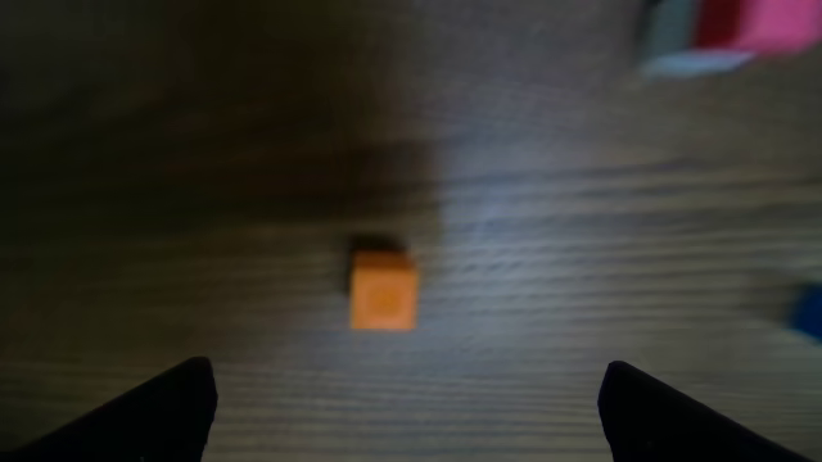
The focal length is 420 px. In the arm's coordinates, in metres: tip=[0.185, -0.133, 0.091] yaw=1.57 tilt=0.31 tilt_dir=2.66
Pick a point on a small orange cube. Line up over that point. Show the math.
Small orange cube: at (383, 275)
Where the gripper would land: (379, 280)
Gap right in the image ≈ 0.001 m
Gap up in the image ≈ 0.002 m
Image right, in the arm's axes = (cos(yaw), sin(yaw)) = (cos(1.57), sin(1.57)) = (0.001, 1.000)
Image up, in the arm's axes = (-sin(yaw), cos(yaw)) = (-1.000, 0.001)
Move = gap right × image right + gap up × image up = 0.001 × (0.001, 1.000) + 0.002 × (-1.000, 0.001) = (-0.002, 0.001) m
Goal = tip + move = (0.185, -0.133) + (-0.002, 0.001) = (0.183, -0.132) m
Length of the move = √((-0.002)² + 0.001²) = 0.002 m
Lined up before the move (within 0.02 m)? 0.002 < 0.02, so yes
